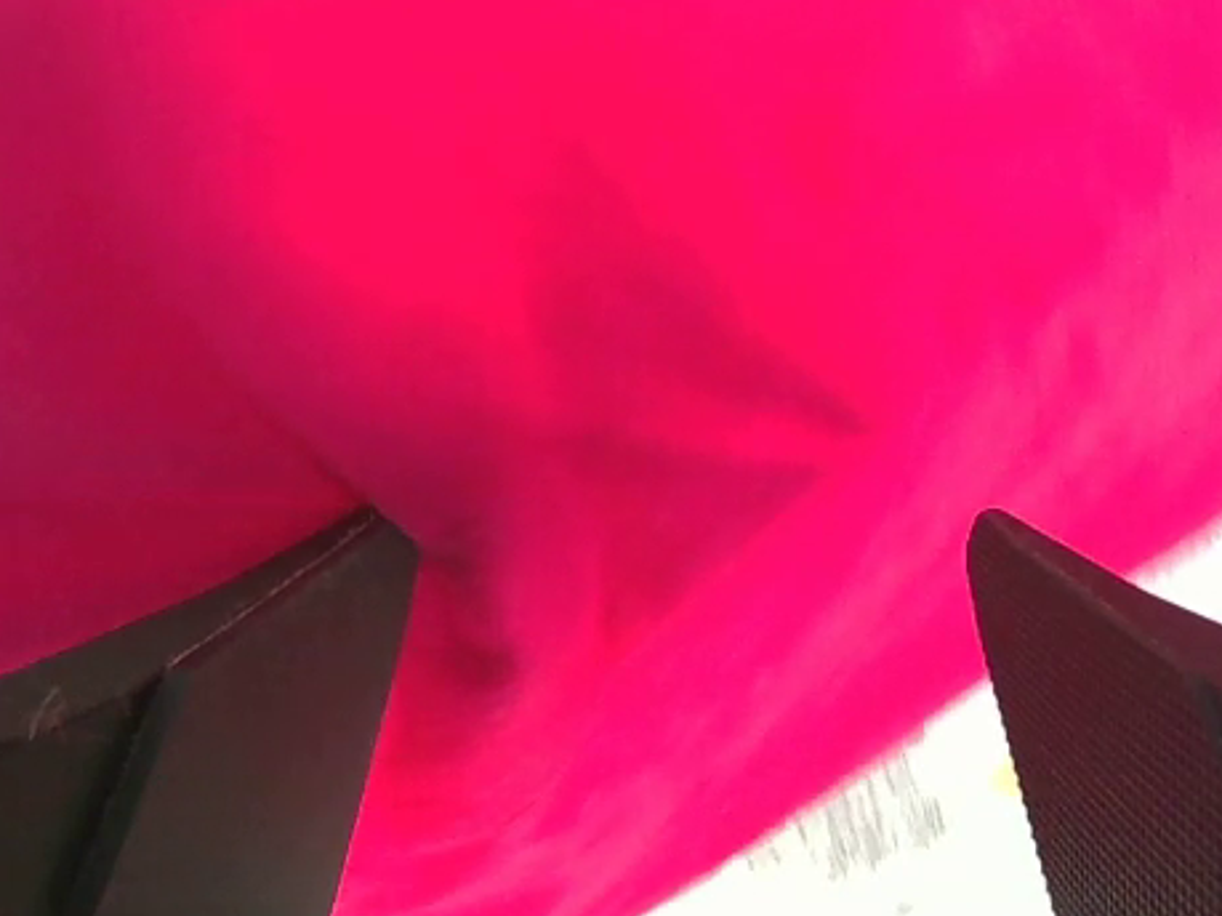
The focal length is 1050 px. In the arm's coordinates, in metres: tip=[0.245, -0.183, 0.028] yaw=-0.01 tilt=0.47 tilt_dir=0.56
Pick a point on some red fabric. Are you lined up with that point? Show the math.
Red fabric: pixel (685, 177)
Spot straight below the gripper: (643, 466)
Error right in the image ≈ 0.008 m
Error up in the image ≈ 0.046 m
Image right, in the arm's axes = (cos(yaw), sin(yaw)) = (cos(-0.01), sin(-0.01)) = (1.000, -0.010)
Image up, in the arm's axes = (-sin(yaw), cos(yaw)) = (0.010, 1.000)
Move = error right * image right + error up * image up = 0.008 * (1.000, -0.010) + 0.046 * (0.010, 1.000) = (0.008, 0.046) m
Target = tip + move = (0.245, -0.183) + (0.008, 0.046) = (0.253, -0.137) m
Distance to move = sqrt(0.008^2 + 0.046^2) = 0.047 m
Lined up (within 0.02 m)? 0.047 >= 0.02, so no
